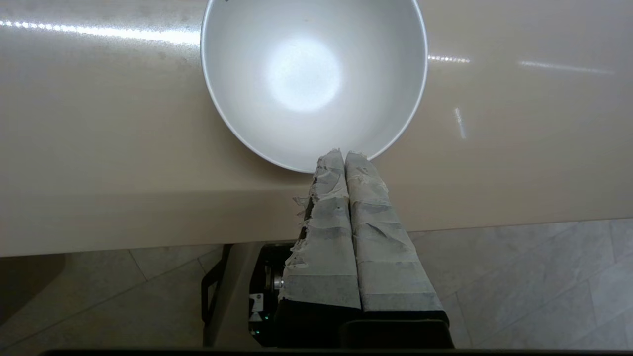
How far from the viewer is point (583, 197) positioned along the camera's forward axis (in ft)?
1.026

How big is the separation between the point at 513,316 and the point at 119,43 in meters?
1.738

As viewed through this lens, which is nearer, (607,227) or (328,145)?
(328,145)

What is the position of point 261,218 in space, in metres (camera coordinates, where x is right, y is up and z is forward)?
(-0.040, -0.026, 0.234)

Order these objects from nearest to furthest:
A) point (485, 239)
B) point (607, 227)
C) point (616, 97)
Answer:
point (616, 97), point (485, 239), point (607, 227)

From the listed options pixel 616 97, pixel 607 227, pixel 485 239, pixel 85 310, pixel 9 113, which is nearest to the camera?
pixel 9 113

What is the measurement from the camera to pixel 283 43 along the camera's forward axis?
0.201 meters

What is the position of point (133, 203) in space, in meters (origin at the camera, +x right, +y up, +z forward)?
(-0.120, -0.014, 0.210)

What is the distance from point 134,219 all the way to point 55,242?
0.156ft

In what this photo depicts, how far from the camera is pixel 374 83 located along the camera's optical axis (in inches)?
7.65

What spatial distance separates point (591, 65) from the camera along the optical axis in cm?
28.4

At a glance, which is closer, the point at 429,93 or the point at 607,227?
the point at 429,93

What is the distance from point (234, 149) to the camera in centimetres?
22.0

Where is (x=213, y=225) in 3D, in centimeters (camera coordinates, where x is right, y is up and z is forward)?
(-7.2, -3.0, 22.5)

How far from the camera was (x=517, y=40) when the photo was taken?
0.259m

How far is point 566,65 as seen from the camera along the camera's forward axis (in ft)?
0.908

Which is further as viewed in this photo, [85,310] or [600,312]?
[600,312]

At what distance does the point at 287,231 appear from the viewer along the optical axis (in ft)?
0.788

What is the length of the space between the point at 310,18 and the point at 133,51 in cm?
11.0

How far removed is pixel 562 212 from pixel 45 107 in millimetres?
425

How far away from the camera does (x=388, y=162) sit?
251mm

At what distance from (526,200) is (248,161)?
0.835 ft

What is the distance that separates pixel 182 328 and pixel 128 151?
115.0 centimetres
